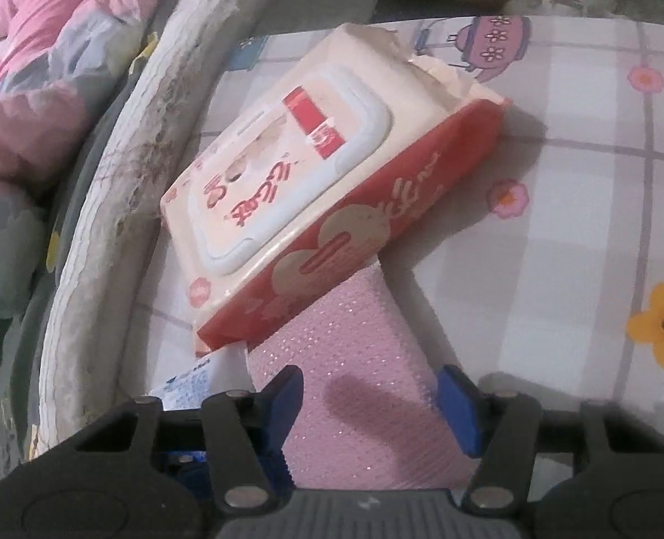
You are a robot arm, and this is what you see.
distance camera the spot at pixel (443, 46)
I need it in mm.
approximately 238 millimeters

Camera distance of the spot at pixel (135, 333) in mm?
approximately 301 millimeters

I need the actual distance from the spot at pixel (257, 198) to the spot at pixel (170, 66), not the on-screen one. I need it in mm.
approximately 216 millimeters

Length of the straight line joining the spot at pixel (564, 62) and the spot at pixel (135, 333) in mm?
approximately 350 millimeters

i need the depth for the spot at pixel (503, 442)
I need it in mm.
approximately 68 millimeters

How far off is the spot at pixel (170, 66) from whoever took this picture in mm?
approximately 318 millimeters

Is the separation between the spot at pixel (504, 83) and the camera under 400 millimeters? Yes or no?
yes

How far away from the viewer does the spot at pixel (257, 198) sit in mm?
approximately 199 millimeters

